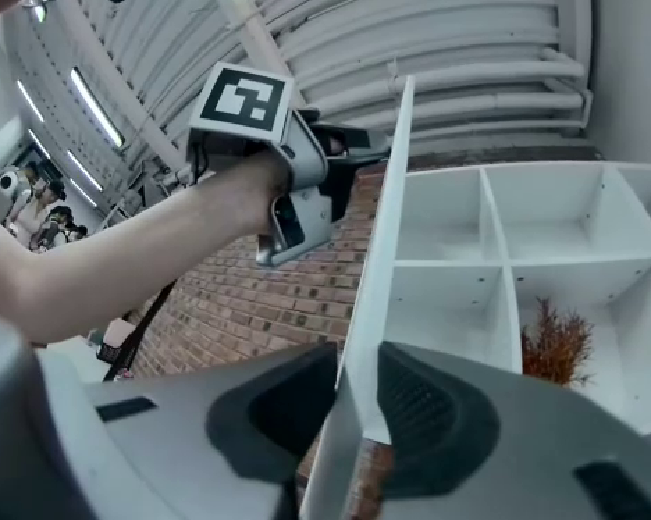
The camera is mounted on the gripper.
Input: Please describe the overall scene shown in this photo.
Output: A gripper with dark pads holds the edge of a white panel beside a white shelving unit, while a person's arm bearing a device with a black-and-white marker reaches in from the left. Behind them are a brick surface and a pale ceiling with pipes and strip lights. Several people are visible in the background at the far left.
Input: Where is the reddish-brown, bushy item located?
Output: It is inside a lower compartment of the white shelving on the right.
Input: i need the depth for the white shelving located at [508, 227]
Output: Somewhere near 53.8 cm.
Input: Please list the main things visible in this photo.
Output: Gripper jaws, a white panel, white shelving, a reddish-brown bushy item, an arm with a wrist-mounted device, a brick surface, ceiling pipes and lights, people
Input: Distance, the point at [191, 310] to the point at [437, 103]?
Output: I get 180.5 cm.
